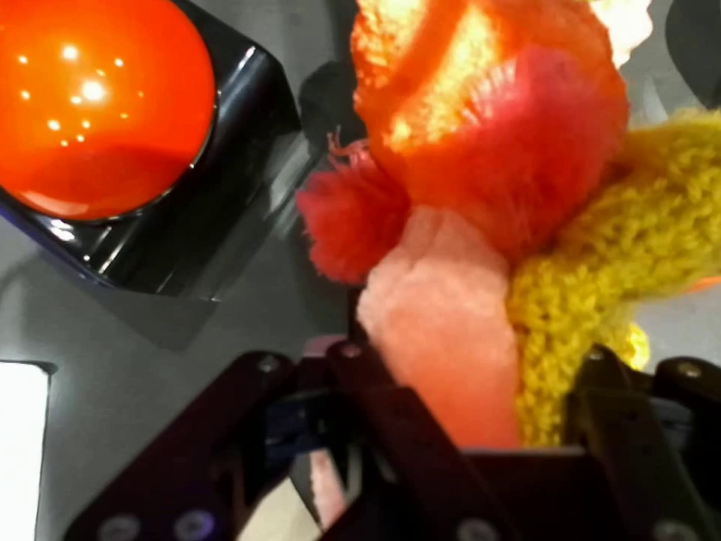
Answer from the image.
<question>Distance from the glossy red dome button at (86, 106) to the knitted yellow cloth at (641, 210)? Report lengths in centimetres.</question>
<answer>16.5 centimeters</answer>
<question>Work out how far the glossy red dome button at (86, 106) is from the camera's viewpoint. Report lengths in centimetres.</question>
<answer>17.7 centimeters</answer>
<question>What's the z-distance of the knitted yellow cloth at (641, 210) from the camera? Report lengths in centimetres.</question>
<answer>12.6 centimeters</answer>
<question>Which object lies further away from the lens, the spot at pixel (244, 196) or the plush toy at (442, 324)?</question>
<answer>the spot at pixel (244, 196)</answer>
<question>Figure out whether the spot at pixel (586, 62) or the spot at pixel (70, 82) is nearer the camera.</question>
<answer>the spot at pixel (586, 62)</answer>
<question>Please tell me the depth of the spot at pixel (445, 84) as seen from the camera. Report lengths in centimetres.</question>
<answer>13.9 centimeters</answer>
<question>Find the distance between the spot at pixel (357, 330) and the camera. Report lengths in centimetres.</question>
<answer>14.1 centimeters</answer>
<question>Which is closer to where the photo was taken from, the spot at pixel (209, 107) or the spot at pixel (514, 406)?</question>
<answer>the spot at pixel (514, 406)</answer>
